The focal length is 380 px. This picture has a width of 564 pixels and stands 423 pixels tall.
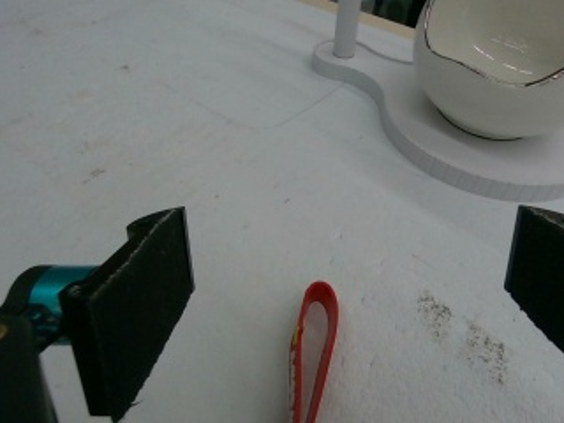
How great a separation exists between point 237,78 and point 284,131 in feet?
0.293

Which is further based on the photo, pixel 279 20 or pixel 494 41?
pixel 279 20

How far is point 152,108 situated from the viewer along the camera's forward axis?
0.309 m

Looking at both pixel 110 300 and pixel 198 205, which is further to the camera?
pixel 198 205

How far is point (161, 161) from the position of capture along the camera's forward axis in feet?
0.868

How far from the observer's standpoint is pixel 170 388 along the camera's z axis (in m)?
0.165

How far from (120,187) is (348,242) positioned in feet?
0.476

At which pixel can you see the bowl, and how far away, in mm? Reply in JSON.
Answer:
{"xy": [527, 60], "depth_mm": 282}

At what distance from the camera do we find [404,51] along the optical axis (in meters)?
0.385

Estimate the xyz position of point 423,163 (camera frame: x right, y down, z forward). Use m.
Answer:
(0.099, -0.034, 0.260)

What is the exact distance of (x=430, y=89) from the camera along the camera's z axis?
257 millimetres

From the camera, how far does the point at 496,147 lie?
0.260 metres

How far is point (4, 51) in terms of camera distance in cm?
37.5

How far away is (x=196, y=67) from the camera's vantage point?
357 mm

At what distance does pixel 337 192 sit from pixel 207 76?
0.180 meters

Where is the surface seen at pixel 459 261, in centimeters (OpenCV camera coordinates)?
(10.0, 2.8, 20.9)

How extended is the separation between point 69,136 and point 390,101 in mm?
240

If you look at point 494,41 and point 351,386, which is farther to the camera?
point 494,41
